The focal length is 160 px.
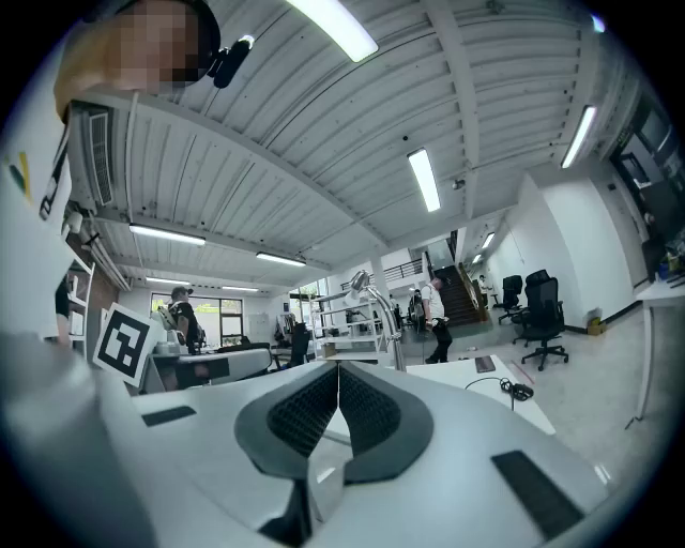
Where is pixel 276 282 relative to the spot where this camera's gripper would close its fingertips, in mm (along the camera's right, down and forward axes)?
(-2012, 21, 4826)

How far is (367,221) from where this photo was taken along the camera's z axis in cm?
308.0

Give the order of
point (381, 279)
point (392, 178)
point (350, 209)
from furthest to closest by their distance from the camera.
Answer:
point (381, 279) → point (350, 209) → point (392, 178)

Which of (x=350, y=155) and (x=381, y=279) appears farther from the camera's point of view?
(x=381, y=279)

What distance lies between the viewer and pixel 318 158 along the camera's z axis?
1.675 m

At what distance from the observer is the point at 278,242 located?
3.280 m

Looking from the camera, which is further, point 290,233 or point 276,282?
point 276,282

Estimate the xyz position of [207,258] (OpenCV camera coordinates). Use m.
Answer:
(-3.129, -0.501, 3.157)

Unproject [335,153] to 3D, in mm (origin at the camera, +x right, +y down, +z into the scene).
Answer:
(-57, -1501, 1636)

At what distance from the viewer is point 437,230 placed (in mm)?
3368

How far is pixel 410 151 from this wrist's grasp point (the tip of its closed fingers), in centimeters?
245.8

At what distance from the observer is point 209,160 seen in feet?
4.233

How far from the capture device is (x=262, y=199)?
210.7 centimetres

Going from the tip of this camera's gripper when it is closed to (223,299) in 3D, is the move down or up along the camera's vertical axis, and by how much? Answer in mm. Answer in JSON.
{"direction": "down", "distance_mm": 606}

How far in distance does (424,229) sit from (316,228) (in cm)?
253.5

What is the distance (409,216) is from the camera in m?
3.086

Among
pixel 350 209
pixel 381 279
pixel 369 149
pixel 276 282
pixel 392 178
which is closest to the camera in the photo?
pixel 369 149

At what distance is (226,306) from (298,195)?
4662mm

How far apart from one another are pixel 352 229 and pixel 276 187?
1.755 meters

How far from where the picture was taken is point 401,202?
2.636m

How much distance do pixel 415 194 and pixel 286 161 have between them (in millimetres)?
2099

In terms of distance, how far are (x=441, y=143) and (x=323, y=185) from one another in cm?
169.1

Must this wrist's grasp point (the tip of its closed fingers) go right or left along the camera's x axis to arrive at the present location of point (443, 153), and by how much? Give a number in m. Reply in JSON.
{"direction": "right", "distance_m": 1.410}

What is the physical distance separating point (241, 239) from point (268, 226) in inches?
27.66

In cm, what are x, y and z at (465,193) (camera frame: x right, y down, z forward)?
(236.1, -164.0, 239.7)

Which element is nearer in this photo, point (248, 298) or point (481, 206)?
point (481, 206)

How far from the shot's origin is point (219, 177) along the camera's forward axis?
155.4 centimetres
